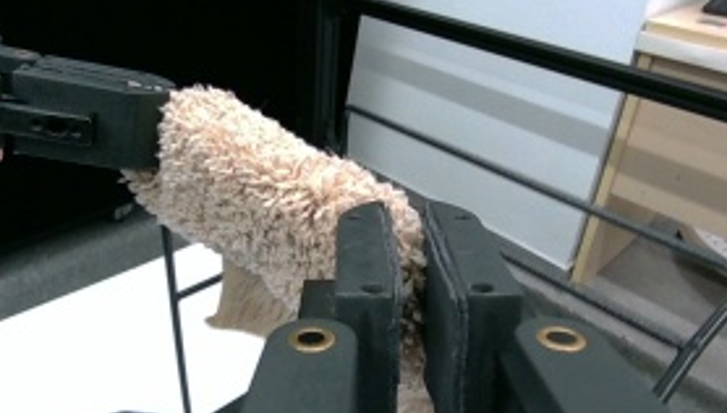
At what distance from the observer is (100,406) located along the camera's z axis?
0.43 m

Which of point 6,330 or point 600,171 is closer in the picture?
point 6,330

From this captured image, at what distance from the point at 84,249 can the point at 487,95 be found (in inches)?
47.41

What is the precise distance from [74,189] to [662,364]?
1589mm

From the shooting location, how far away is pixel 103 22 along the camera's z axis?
4.106 ft

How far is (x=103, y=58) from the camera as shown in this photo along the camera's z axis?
128.5 cm

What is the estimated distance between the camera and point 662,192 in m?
1.32

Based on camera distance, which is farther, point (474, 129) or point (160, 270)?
point (474, 129)

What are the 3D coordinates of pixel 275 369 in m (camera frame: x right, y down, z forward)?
(-0.010, 0.018, 0.062)

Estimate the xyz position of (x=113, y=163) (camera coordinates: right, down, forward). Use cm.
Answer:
(-7.3, -1.3, 16.5)

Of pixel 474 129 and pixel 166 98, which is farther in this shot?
pixel 474 129

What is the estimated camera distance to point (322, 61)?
1.48 m

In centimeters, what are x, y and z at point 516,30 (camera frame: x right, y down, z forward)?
(36.8, -42.5, 137.6)

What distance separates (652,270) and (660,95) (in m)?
0.91

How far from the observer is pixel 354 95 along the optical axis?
1.88 meters

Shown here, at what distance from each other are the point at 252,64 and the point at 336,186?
1542 millimetres

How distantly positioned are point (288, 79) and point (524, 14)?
701 millimetres

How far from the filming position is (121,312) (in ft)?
1.72

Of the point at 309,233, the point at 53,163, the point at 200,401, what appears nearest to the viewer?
the point at 309,233

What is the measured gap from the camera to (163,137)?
0.17 meters

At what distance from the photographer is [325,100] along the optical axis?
1553mm

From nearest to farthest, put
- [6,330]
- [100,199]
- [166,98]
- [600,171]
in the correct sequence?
1. [166,98]
2. [6,330]
3. [600,171]
4. [100,199]

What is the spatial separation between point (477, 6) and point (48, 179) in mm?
1207
